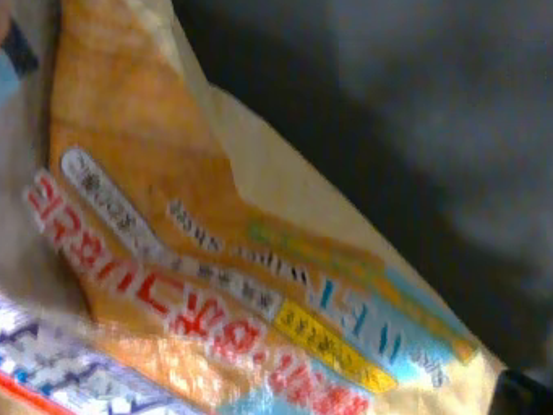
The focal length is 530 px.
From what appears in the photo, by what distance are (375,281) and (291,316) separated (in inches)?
0.77

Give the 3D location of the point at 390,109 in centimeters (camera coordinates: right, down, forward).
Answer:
(2.4, -2.1, 11.7)

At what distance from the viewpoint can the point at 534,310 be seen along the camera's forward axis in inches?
5.46

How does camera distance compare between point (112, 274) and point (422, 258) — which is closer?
point (112, 274)

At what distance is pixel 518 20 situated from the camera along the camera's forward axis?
110mm

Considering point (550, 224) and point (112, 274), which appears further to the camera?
point (550, 224)

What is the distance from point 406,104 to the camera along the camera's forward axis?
4.59 inches

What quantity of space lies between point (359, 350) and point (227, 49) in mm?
68

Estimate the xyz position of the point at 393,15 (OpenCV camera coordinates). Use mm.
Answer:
(23, -39, 109)

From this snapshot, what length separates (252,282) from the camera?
0.11m

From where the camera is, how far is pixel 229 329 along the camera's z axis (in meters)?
0.11

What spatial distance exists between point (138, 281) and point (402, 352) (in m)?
0.06

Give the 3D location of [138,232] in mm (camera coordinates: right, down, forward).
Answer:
(-29, 5, 108)

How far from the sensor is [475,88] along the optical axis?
0.380ft

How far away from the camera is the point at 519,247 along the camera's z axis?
0.13 meters

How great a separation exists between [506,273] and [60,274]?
0.346 ft

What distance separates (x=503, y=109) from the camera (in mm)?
118

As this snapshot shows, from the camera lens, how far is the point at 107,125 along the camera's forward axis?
0.11m

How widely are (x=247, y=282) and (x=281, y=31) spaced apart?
0.170 feet

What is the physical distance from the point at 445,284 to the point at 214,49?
80 millimetres

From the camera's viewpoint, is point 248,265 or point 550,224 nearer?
point 248,265
